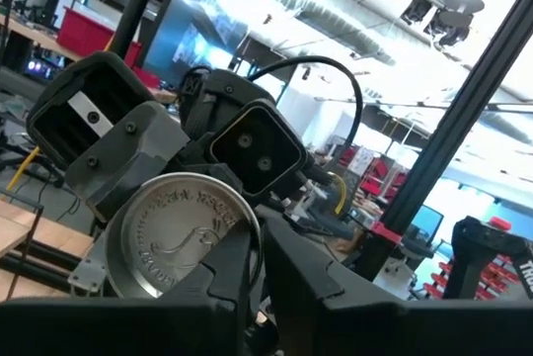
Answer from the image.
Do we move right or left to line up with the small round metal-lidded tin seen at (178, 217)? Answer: left
